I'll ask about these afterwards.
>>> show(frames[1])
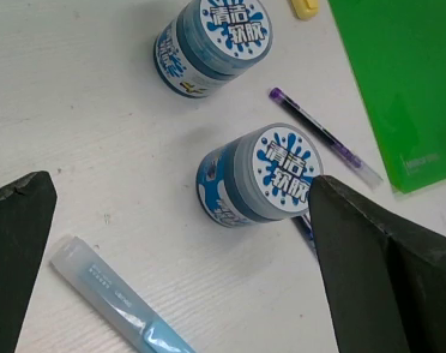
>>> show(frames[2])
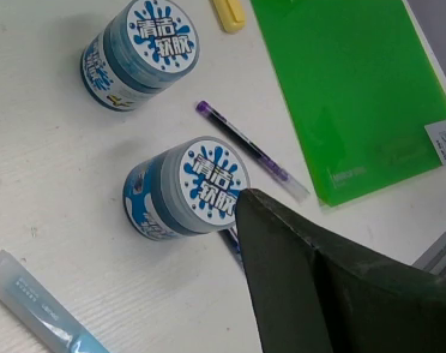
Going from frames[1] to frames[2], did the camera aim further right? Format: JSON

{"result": "yes"}

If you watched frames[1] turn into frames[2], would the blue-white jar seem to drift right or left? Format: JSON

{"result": "left"}

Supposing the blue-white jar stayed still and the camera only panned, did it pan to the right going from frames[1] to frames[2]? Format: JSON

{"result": "yes"}

